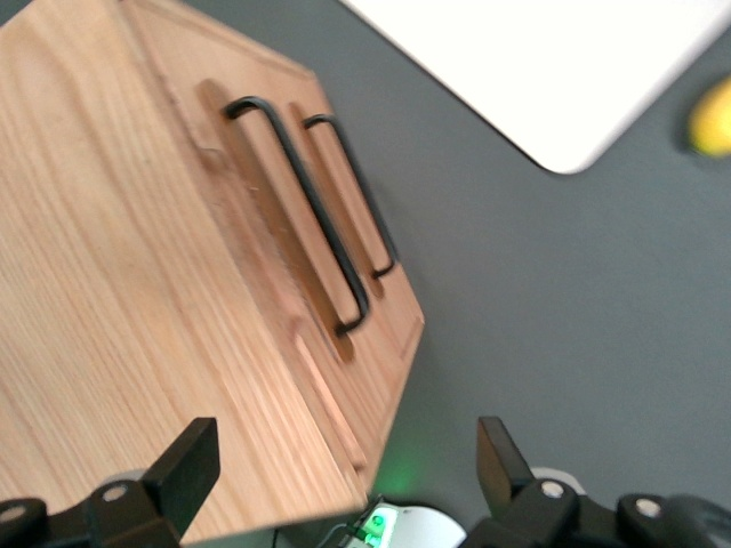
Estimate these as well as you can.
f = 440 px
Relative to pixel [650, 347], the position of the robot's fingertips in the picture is lower.
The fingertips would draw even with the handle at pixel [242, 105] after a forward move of 5 in.
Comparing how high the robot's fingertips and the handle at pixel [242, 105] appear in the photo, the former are lower.
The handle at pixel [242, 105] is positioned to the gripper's left.
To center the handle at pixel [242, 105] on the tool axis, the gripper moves 3 in to the left and 6 in up.
